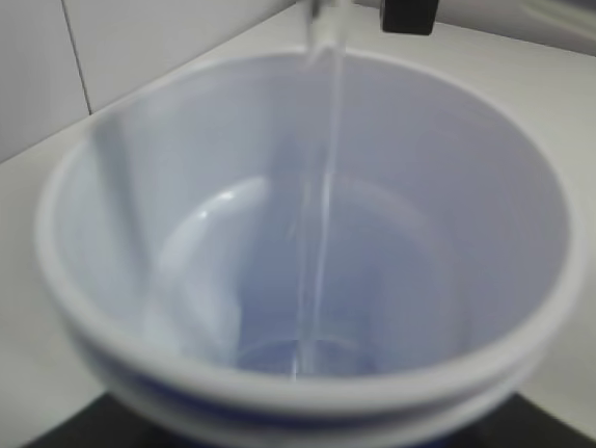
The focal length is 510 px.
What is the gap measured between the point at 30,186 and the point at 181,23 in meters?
0.220

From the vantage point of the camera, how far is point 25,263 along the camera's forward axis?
29.1cm

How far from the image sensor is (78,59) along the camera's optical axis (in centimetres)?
38.8

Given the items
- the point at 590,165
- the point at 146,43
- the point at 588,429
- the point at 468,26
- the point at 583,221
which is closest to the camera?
the point at 588,429

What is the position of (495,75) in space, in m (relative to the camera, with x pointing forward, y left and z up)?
(0.515, -0.200, 0.150)

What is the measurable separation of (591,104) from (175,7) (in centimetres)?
39.4

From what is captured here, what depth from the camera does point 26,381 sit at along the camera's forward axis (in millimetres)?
238

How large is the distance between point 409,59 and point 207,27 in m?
0.213

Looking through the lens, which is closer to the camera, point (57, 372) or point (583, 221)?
point (57, 372)

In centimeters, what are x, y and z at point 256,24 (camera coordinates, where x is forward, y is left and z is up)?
(58.8, 4.8, 23.2)

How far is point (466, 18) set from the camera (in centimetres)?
61.4

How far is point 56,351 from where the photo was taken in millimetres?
250

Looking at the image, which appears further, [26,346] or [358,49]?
[358,49]

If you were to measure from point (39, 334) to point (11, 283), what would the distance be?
0.042m

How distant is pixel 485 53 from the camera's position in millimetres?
558

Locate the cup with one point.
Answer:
(306, 265)

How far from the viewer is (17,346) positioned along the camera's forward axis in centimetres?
25.1

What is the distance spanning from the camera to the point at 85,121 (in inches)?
16.06
